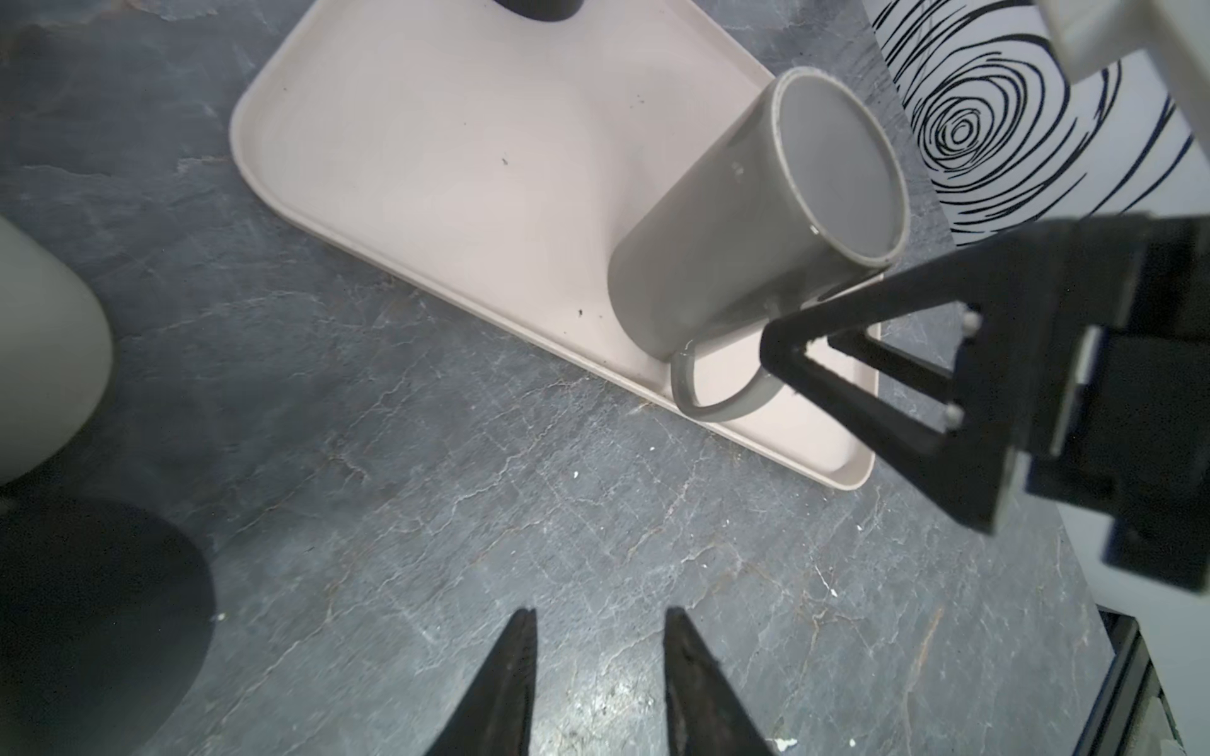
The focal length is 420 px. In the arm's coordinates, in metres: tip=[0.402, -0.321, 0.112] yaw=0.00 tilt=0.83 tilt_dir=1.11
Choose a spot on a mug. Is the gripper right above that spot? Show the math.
Mug: at (779, 222)
Spot straight below the gripper: (491, 569)
Offset right in the image ~ 0.067 m
Offset up in the image ~ 0.114 m
Image right, in the arm's axes = (cos(yaw), sin(yaw)) = (cos(0.00), sin(0.00)) = (1.000, 0.000)
Image up, in the arm's axes = (-sin(yaw), cos(yaw)) = (0.000, 1.000)
Move = offset right * image right + offset up * image up = 0.067 * (1.000, 0.000) + 0.114 * (0.000, 1.000) = (0.067, 0.114) m
Target = tip + move = (0.402, -0.321) + (0.067, 0.114) = (0.469, -0.207) m
Distance to move = sqrt(0.067**2 + 0.114**2) = 0.132 m
Lined up (within 0.02 m)? 0.132 >= 0.02, so no
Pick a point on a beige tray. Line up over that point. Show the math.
Beige tray: at (468, 140)
Spot straight below the gripper: (491, 569)
Offset right in the image ~ -0.025 m
Offset up in the image ~ 0.193 m
Image right, in the arm's axes = (cos(yaw), sin(yaw)) = (cos(0.00), sin(0.00)) = (1.000, 0.000)
Image up, in the arm's axes = (-sin(yaw), cos(yaw)) = (0.000, 1.000)
Move = offset right * image right + offset up * image up = -0.025 * (1.000, 0.000) + 0.193 * (0.000, 1.000) = (-0.025, 0.193) m
Target = tip + move = (0.402, -0.321) + (-0.025, 0.193) = (0.377, -0.128) m
Distance to move = sqrt((-0.025)**2 + 0.193**2) = 0.195 m
Lined up before moving (within 0.02 m)? 0.195 >= 0.02, so no
